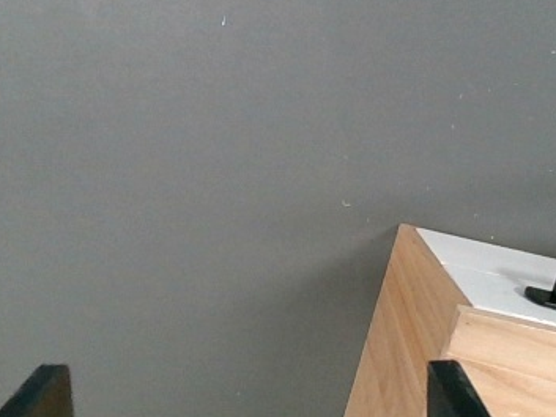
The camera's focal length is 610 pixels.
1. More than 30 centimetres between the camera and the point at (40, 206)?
yes
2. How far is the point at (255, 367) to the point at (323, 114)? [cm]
27 centimetres
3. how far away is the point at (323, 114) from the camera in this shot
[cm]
57 centimetres
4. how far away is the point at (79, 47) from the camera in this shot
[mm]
555 millimetres
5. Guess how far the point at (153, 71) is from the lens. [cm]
56 centimetres
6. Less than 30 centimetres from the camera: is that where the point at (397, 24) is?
no
